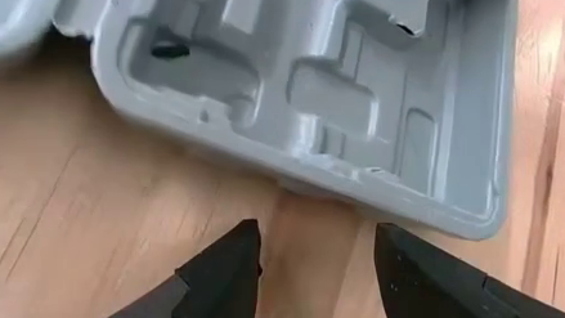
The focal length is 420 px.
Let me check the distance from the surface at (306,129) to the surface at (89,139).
It comes to 0.055 meters.
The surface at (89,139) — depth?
Around 0.101 meters.
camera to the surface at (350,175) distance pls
The camera is 0.100 meters from the surface at (350,175).
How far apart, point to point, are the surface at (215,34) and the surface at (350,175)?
roughly 0.050 meters
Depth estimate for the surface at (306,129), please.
Around 0.113 meters.
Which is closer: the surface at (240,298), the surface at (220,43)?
Closer: the surface at (240,298)
